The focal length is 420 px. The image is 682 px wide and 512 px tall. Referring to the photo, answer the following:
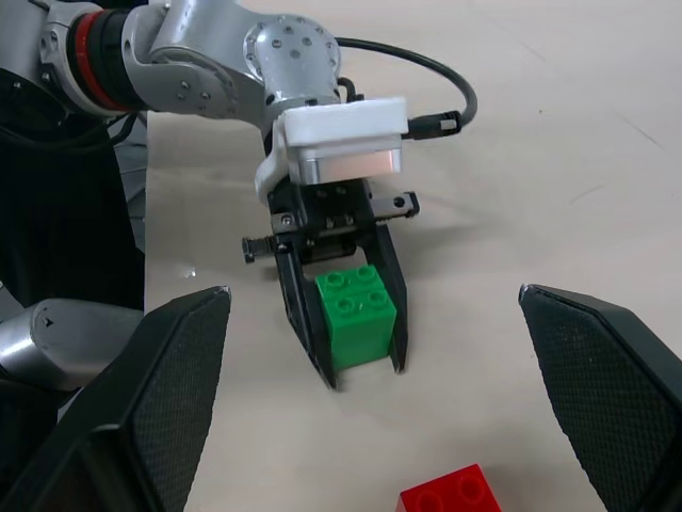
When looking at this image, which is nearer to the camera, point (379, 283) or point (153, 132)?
point (379, 283)

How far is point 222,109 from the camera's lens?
0.240 m

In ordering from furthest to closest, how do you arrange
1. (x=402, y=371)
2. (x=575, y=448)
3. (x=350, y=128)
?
(x=402, y=371)
(x=350, y=128)
(x=575, y=448)

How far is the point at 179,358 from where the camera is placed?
7.1cm

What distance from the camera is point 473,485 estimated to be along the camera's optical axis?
0.137 m

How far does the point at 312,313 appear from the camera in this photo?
0.197 meters

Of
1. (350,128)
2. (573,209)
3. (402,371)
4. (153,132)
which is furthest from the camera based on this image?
(153,132)

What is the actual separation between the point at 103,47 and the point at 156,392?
24.1cm

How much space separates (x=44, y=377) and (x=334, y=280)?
30.5 cm

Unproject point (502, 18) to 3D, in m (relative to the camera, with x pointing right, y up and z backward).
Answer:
(0.185, 0.263, -0.465)

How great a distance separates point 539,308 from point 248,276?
0.591 ft

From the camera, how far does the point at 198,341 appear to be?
0.260 feet

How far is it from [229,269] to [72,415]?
196 mm

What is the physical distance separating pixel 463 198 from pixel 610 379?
8.55 inches

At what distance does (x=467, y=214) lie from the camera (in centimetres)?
26.7

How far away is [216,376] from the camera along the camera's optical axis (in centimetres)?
9.0

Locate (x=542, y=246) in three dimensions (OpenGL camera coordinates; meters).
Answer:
(0.122, 0.005, -0.248)

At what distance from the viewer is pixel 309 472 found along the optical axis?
175 millimetres

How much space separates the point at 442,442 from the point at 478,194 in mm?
164

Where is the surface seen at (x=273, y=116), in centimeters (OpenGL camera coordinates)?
(-3.2, 7.1, -21.6)

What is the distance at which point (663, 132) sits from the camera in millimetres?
317

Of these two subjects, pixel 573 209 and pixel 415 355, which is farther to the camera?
pixel 573 209
